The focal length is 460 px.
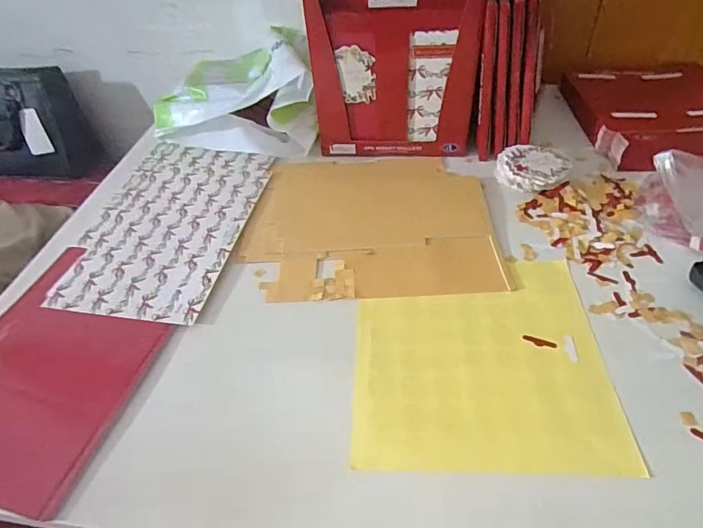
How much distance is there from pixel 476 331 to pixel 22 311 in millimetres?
467

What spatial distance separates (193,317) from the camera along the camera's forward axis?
0.459 metres

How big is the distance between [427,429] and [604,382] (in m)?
0.155

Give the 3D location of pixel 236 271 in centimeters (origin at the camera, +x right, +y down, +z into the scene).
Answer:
(-12.6, 0.8, 50.5)

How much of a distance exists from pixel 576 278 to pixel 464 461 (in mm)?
230

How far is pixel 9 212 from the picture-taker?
0.764 metres

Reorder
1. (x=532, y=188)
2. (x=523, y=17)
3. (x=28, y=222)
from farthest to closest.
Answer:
(x=28, y=222) → (x=532, y=188) → (x=523, y=17)

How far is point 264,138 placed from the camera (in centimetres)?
64.0

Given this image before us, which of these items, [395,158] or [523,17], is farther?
[395,158]

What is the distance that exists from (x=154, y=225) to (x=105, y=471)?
0.962 ft

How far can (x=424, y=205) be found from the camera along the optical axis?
55.5 centimetres

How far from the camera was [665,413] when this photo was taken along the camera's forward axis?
36.3cm

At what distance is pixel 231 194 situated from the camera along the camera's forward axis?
59.7 centimetres

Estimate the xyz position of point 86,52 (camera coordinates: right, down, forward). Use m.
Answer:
(-0.509, -0.405, 0.879)

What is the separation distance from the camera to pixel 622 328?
0.421 meters

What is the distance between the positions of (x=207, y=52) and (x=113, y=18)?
0.187 meters

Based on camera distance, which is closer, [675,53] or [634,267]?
[634,267]

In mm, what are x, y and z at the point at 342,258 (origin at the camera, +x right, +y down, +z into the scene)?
(-10, -6, 505)

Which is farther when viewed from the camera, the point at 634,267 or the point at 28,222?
the point at 28,222

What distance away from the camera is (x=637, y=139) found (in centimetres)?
57.1

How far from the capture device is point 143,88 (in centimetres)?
92.8

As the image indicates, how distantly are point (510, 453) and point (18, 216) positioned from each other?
823mm

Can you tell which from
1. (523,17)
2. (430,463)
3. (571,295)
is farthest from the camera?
(523,17)
